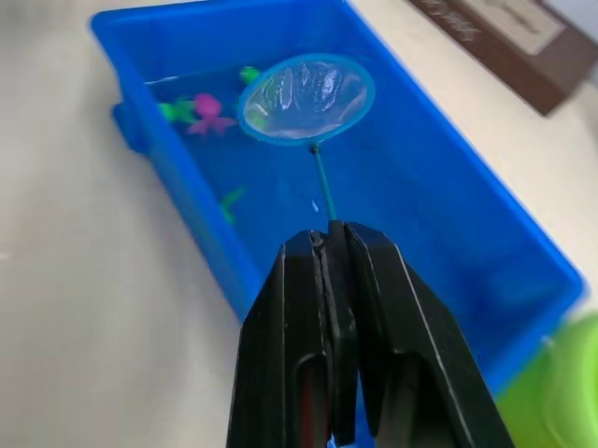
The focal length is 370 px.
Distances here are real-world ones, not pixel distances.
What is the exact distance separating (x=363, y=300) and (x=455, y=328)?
0.016m

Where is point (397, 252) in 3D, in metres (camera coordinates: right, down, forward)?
(0.020, 0.006, 0.074)

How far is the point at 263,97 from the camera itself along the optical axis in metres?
0.205

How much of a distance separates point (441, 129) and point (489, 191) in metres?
0.055

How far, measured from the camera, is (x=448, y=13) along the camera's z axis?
0.518 metres

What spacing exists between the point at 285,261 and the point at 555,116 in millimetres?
606

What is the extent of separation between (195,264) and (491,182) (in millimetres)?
209

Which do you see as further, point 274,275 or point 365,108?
point 365,108

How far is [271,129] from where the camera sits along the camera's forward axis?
0.203 metres

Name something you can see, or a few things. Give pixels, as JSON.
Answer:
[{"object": "small round blue-rimmed net", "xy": [307, 97]}]

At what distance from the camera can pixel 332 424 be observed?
64 mm

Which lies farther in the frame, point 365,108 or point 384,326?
point 365,108

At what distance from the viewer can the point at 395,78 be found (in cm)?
27.3

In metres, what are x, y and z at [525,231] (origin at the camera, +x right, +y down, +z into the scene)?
(0.152, 0.007, 0.244)

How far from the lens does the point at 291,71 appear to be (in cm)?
20.5

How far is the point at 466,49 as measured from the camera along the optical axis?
0.528m

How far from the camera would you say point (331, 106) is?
7.91 inches
